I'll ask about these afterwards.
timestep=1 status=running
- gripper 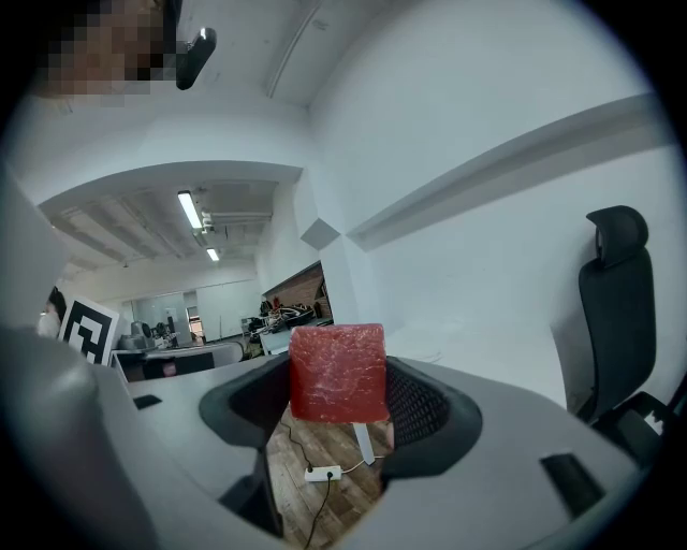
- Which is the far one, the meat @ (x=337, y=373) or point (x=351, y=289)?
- Point (x=351, y=289)
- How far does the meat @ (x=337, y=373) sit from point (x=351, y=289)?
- Approx. 106.2 cm
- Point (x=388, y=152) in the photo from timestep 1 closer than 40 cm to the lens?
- No
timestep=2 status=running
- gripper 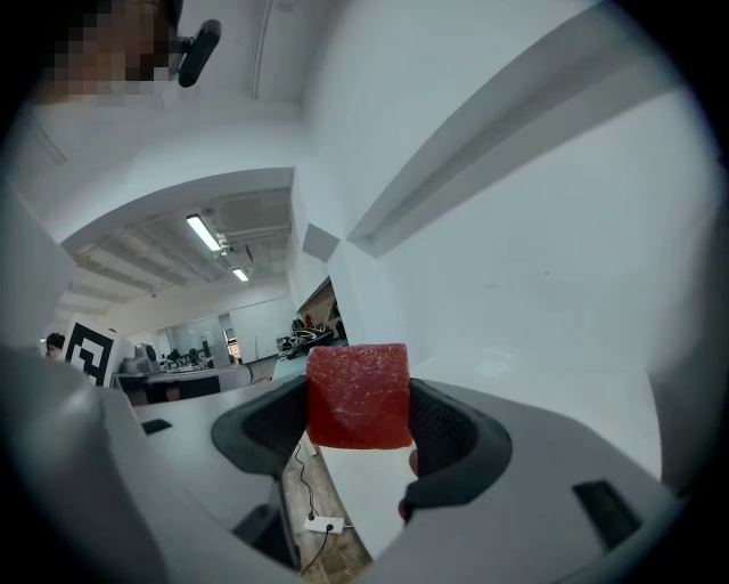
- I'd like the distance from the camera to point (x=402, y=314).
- Approx. 89.8 cm
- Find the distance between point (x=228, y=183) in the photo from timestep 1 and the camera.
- Approx. 196.7 cm
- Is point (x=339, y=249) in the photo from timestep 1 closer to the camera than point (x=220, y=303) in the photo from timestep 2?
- Yes
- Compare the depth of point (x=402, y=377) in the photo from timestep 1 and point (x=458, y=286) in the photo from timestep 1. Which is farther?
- Point (x=458, y=286) in the photo from timestep 1
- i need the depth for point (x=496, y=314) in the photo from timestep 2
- Approx. 46.2 cm
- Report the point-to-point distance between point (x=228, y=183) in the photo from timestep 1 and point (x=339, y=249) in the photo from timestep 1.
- Approx. 225.2 cm
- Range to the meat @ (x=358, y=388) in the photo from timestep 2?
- Approx. 8.2 cm
